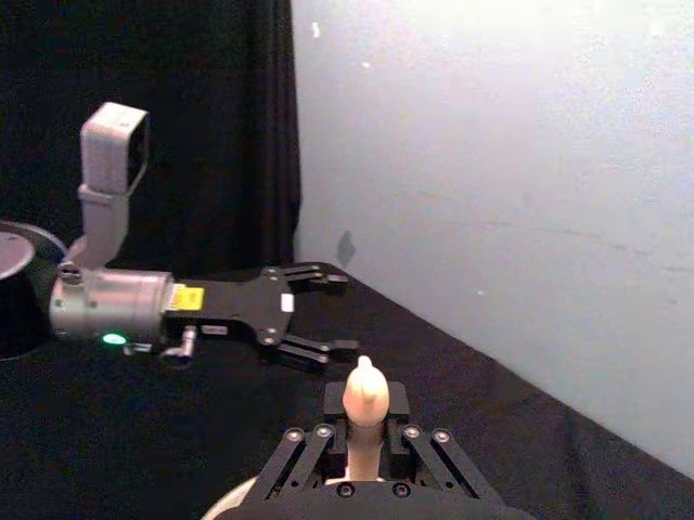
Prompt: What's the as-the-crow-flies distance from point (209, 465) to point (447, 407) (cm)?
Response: 23.3

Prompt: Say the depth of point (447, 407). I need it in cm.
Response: 43.6

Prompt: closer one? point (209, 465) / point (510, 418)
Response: point (209, 465)

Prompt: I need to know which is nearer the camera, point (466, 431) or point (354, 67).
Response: point (466, 431)

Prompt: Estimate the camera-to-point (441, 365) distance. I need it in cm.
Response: 51.2

